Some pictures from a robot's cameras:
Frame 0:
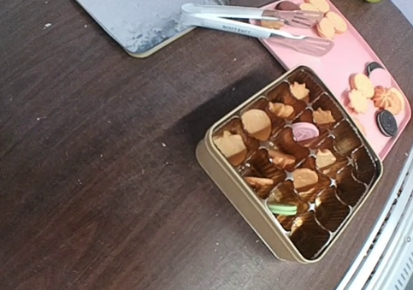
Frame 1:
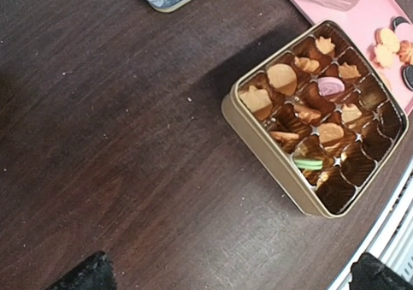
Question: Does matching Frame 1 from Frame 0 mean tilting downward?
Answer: yes

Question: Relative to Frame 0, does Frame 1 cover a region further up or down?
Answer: down

